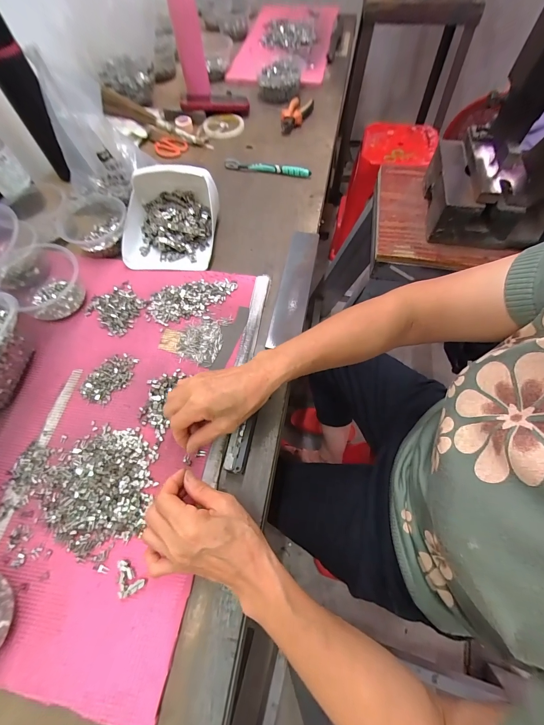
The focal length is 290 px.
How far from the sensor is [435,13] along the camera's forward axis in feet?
3.538

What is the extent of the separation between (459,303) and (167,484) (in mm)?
358

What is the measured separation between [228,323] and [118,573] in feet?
1.064

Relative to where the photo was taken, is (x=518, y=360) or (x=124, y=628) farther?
(x=124, y=628)

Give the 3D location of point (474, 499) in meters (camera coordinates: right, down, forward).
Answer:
(0.170, 0.115, 0.245)

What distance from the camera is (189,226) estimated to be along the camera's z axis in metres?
0.507

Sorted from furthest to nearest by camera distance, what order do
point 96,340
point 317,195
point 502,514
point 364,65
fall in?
1. point 364,65
2. point 317,195
3. point 96,340
4. point 502,514

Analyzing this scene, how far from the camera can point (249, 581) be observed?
262 mm

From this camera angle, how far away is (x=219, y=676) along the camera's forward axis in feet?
0.904

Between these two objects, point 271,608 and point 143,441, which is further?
point 143,441

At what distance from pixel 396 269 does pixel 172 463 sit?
1.732ft

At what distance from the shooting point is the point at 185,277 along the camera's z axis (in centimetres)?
49.1

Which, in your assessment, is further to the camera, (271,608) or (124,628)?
(124,628)

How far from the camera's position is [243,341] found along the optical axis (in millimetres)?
428

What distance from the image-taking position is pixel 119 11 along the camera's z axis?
64.0 cm

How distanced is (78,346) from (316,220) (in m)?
0.462

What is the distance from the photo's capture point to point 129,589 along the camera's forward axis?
0.293 meters

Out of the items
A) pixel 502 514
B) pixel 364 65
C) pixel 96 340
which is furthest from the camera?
pixel 364 65

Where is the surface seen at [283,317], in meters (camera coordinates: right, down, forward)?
(0.017, -0.070, 0.454)

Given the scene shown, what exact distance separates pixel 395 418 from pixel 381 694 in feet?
1.195

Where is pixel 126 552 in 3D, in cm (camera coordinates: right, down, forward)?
(-15.6, 20.3, 31.4)

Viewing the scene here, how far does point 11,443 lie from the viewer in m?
0.370

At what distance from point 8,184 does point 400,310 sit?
70.1 centimetres
